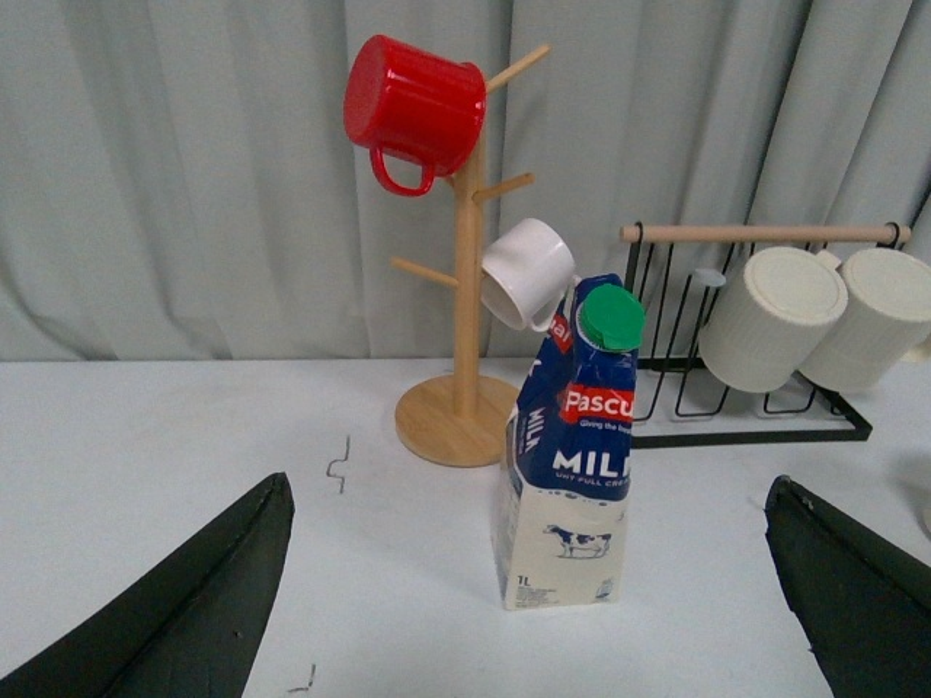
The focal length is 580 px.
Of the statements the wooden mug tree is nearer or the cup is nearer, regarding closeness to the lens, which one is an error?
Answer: The wooden mug tree is nearer
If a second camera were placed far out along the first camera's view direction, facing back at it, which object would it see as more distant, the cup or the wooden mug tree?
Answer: The cup
